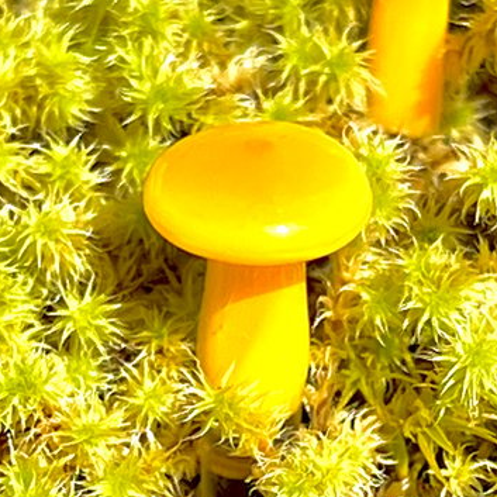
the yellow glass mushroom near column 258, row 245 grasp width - 2.4 centimeters
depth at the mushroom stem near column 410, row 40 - 30.0 centimeters
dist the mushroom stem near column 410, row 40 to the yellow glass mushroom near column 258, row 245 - 5.1 centimeters
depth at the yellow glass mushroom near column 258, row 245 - 26.5 centimeters
